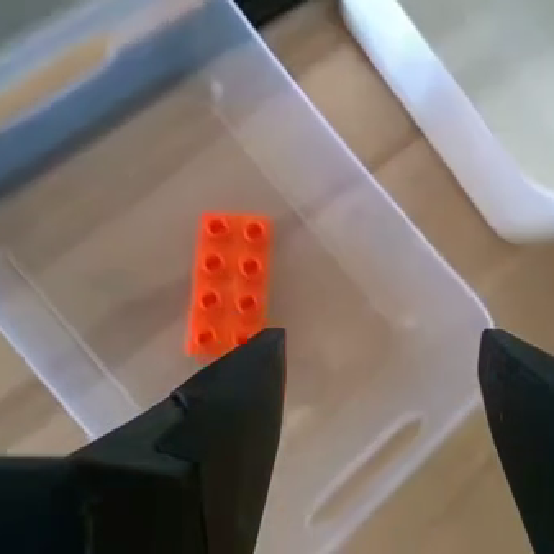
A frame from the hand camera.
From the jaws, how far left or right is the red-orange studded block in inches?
Left by 2.3 inches.

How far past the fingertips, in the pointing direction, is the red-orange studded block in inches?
Roughly 4.8 inches.

